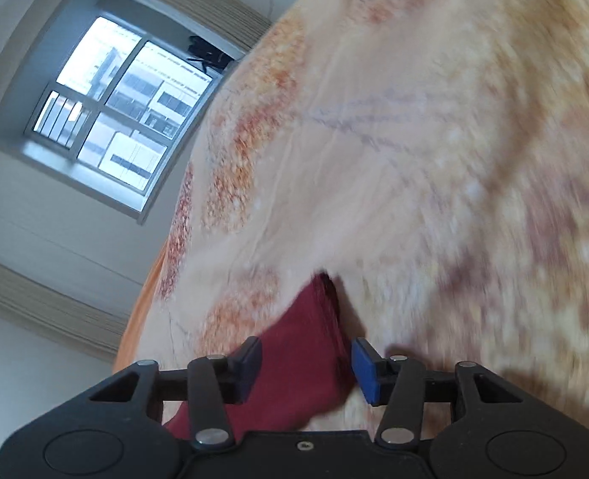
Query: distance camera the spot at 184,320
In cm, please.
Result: 40.1 cm
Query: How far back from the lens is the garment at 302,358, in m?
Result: 0.201 m
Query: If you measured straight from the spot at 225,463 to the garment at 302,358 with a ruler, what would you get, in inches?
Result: 6.3 in
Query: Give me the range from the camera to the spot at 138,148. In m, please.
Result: 2.792 m
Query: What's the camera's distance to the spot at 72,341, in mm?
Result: 2304 mm
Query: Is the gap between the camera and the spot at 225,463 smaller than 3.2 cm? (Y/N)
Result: N
